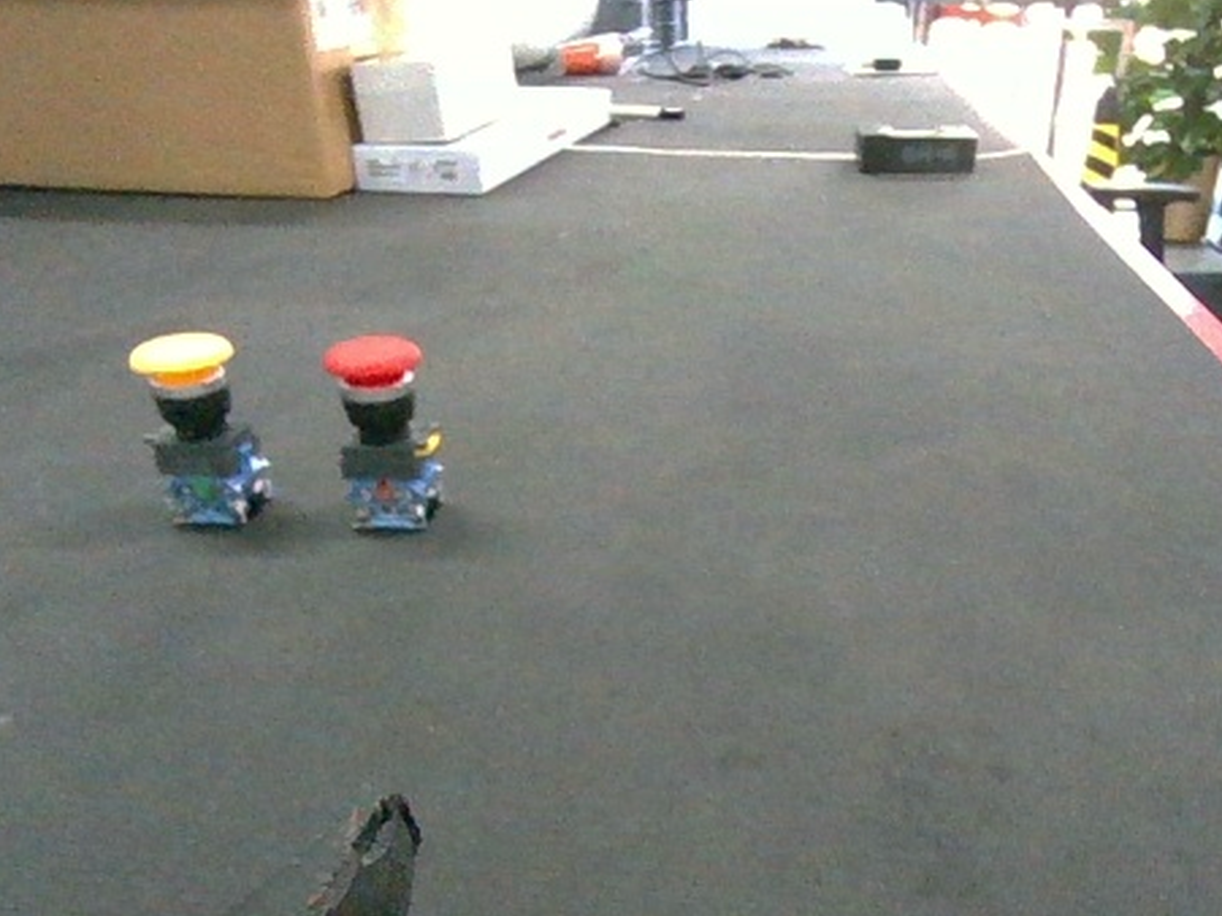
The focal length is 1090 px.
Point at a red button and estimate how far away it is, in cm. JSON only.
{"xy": [369, 359], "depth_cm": 44.5}
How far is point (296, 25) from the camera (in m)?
1.02
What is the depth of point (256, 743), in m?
0.36
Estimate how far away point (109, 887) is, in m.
0.30
